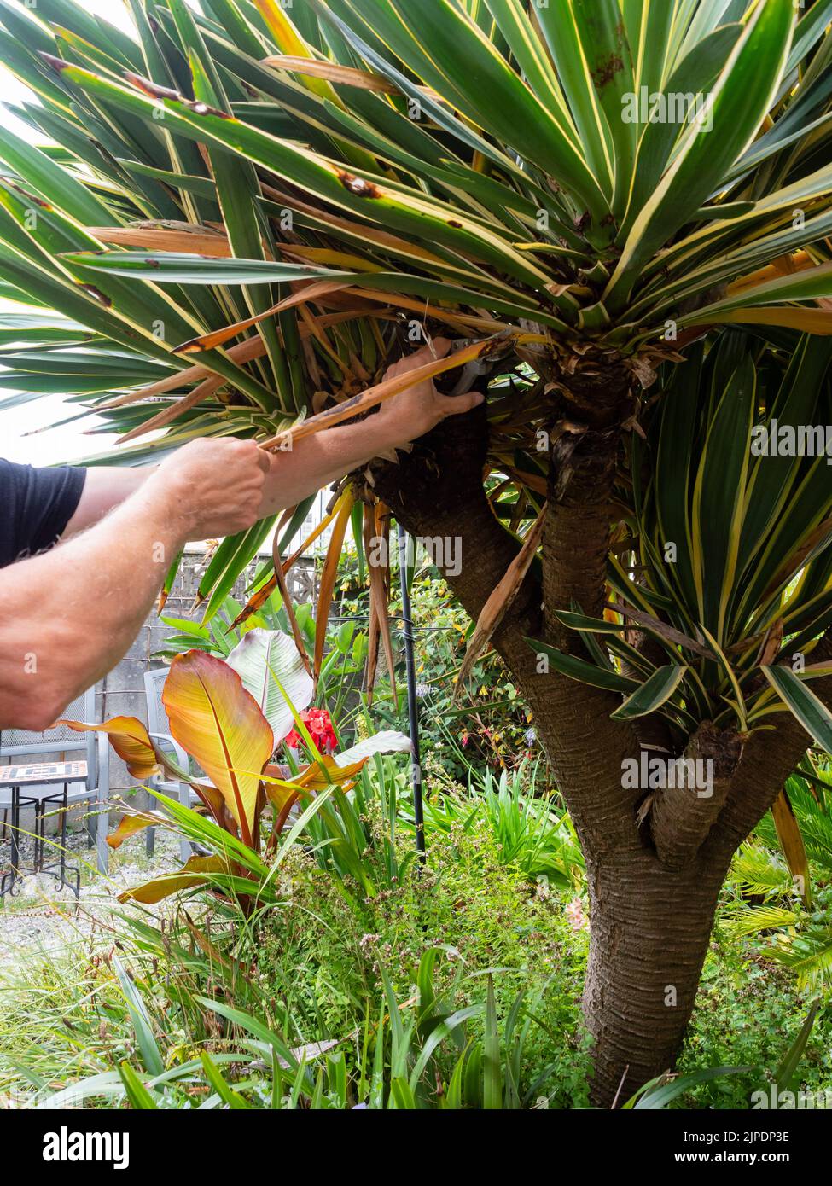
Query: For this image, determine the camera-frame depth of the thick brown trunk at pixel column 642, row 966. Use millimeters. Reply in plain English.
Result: Along the camera's viewing axis, the thick brown trunk at pixel column 642, row 966 is 1249 mm out.
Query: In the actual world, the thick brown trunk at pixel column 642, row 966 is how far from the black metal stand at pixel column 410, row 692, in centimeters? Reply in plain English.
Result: The straight-line distance between the thick brown trunk at pixel column 642, row 966 and the black metal stand at pixel column 410, row 692 is 99.1 cm.
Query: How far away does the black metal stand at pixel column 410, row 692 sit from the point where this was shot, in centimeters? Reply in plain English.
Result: Along the camera's viewing axis, the black metal stand at pixel column 410, row 692 is 215.8 cm out.
